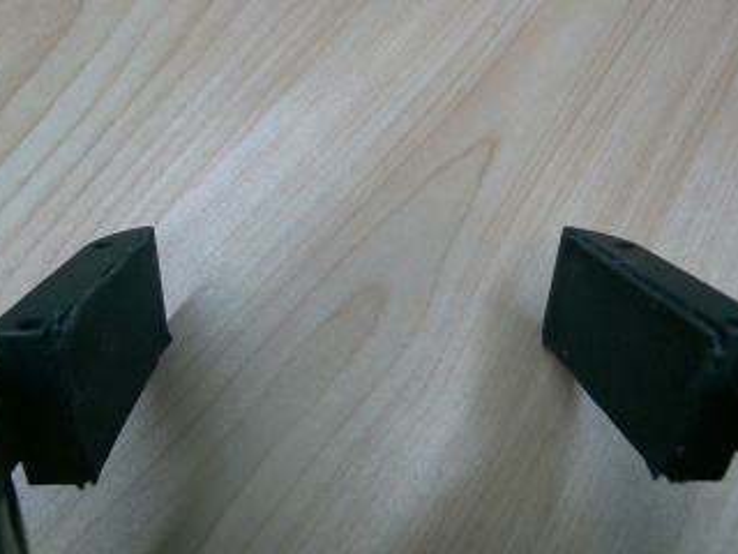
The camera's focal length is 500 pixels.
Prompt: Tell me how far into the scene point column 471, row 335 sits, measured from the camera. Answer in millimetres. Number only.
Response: 105

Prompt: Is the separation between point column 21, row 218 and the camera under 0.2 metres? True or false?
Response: True.

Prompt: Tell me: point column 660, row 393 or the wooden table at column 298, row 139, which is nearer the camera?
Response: point column 660, row 393

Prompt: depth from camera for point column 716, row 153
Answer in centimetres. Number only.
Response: 13.0

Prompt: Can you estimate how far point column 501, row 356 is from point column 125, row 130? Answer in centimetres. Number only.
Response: 10.1

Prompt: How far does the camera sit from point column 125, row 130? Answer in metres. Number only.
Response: 0.116

